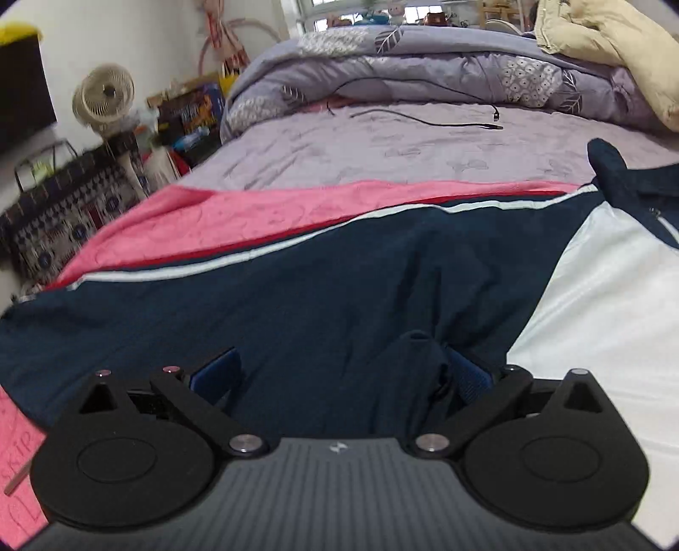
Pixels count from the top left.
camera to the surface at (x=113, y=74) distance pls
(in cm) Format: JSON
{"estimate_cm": 80.2}
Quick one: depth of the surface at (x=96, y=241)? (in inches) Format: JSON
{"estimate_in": 12.1}
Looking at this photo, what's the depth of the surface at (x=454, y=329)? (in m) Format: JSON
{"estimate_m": 0.148}
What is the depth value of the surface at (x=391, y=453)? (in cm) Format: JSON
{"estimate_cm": 5.7}
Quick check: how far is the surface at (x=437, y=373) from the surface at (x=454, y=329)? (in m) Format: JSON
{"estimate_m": 0.031}
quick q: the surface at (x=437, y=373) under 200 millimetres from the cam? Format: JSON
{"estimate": true}
